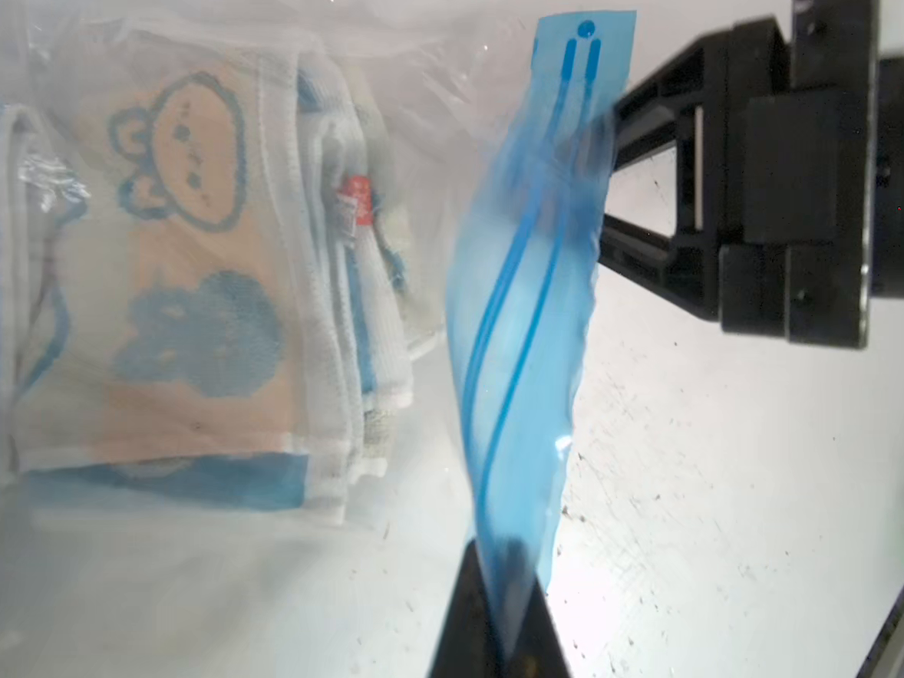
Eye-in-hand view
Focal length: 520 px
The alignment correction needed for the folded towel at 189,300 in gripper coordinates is 13.3 centimetres to the left and 2.5 centimetres down.
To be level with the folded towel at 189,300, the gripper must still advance 13.4 centimetres.
